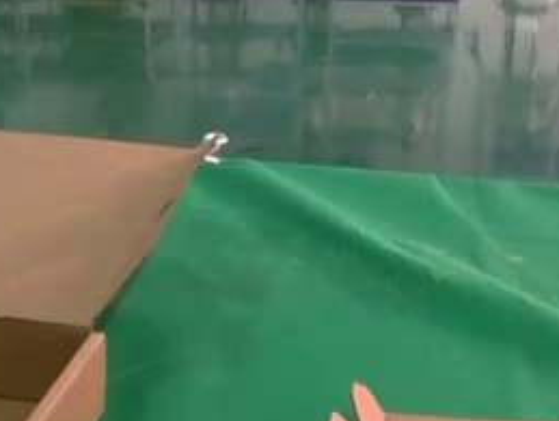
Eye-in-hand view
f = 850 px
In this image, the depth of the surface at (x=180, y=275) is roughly 0.613 metres.
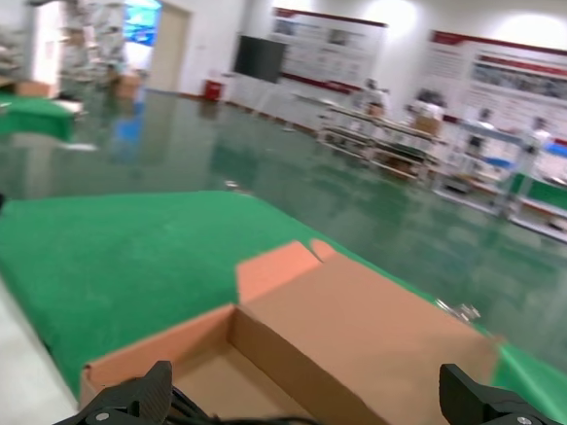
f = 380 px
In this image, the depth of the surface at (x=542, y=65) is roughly 4.585 metres.
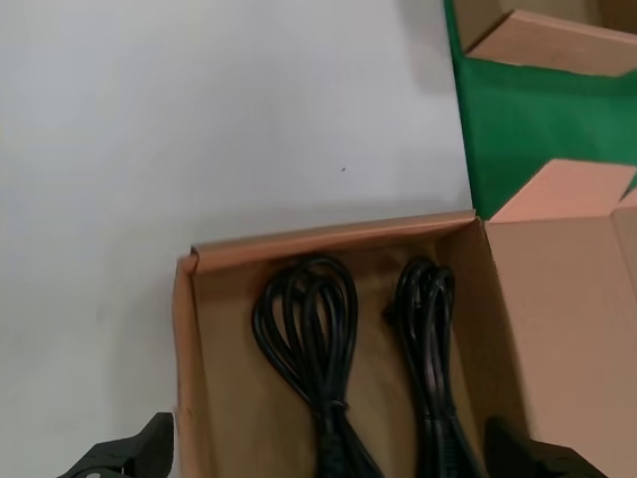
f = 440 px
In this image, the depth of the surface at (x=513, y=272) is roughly 0.281 metres.
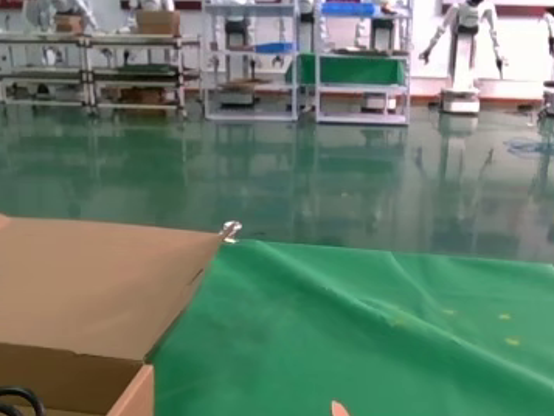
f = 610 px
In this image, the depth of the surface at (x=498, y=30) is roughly 5.163 metres.
